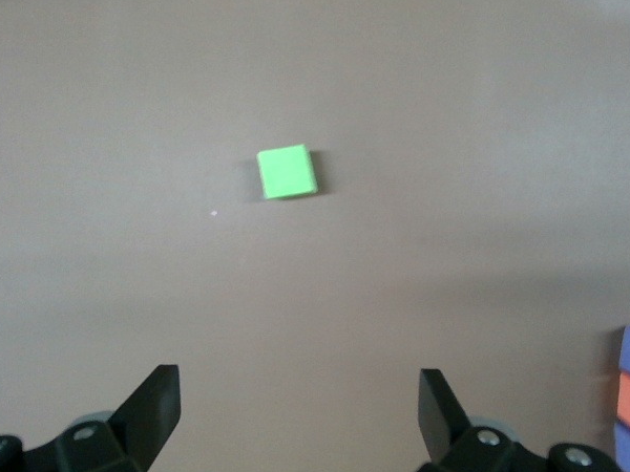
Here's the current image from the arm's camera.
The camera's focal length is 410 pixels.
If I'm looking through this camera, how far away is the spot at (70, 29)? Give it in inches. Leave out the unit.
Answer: 23.0
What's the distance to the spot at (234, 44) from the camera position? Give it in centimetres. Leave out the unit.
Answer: 56.2
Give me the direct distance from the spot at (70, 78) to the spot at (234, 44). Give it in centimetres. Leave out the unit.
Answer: 24.5
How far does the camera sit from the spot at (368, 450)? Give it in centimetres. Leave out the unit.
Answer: 59.5
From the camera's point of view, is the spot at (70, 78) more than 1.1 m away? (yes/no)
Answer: no
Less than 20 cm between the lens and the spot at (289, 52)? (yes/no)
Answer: no
